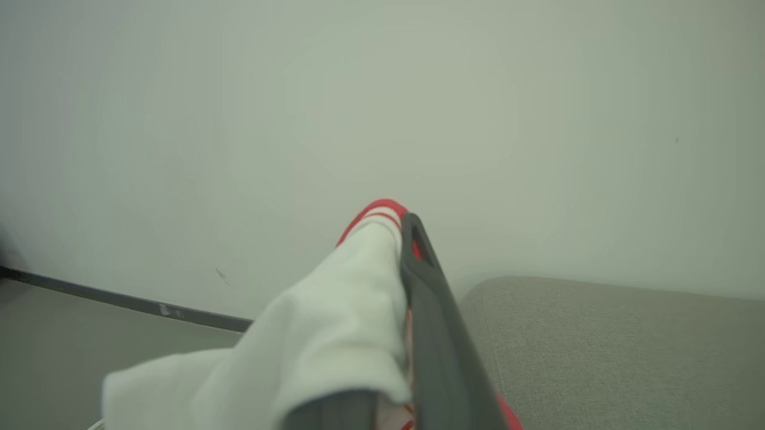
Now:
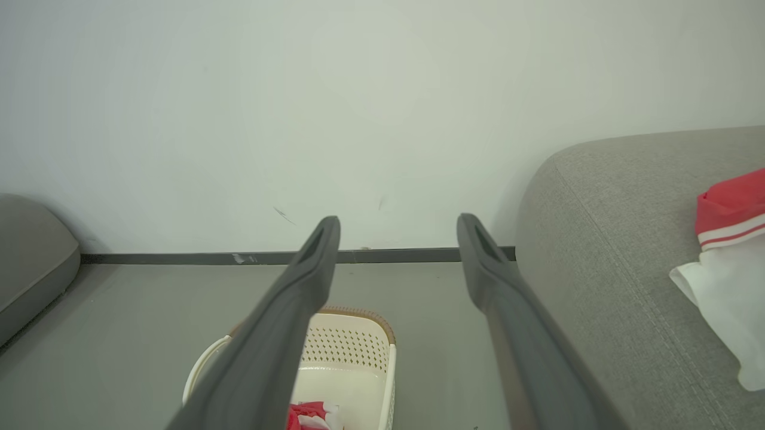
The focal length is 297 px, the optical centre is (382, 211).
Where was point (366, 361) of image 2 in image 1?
out of view
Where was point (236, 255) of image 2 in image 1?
[163, 306]
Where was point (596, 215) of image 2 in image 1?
[500, 364]
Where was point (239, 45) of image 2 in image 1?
[220, 120]
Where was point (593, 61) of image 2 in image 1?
[526, 209]
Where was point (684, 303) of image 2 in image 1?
out of view
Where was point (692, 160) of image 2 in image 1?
[591, 326]
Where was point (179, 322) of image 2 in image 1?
[76, 372]
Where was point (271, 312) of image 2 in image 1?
on the gripper
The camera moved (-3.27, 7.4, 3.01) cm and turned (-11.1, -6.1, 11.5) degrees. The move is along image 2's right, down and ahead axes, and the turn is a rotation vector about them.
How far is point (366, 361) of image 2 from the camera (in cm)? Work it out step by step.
In image 1: out of view, so can't triangulate
Depth: about 53.9 cm
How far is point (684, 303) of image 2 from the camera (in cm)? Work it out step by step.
In image 1: out of view, so can't triangulate
Depth: about 21.9 cm
